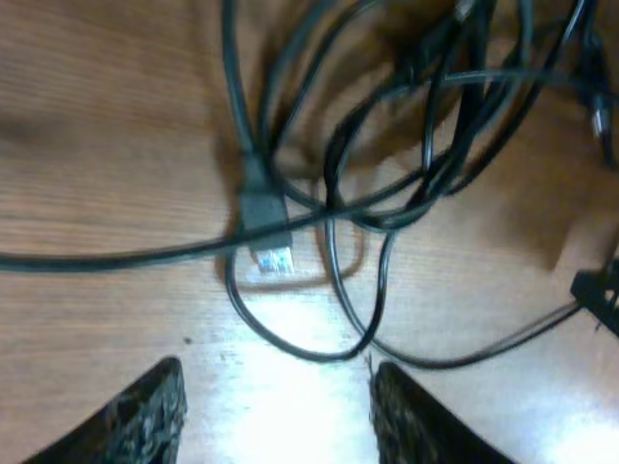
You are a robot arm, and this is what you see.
### Camera-to-pixel 497,272 range? Reply in plain English.
213 mm.

### Along the viewing direction, how far away is the knot at 428,117? Reply in plain English.
Estimated at 150 mm.

### Compute the depth of pixel 526,66 in camera coordinates. Reply in plain English.
Close to 159 mm.

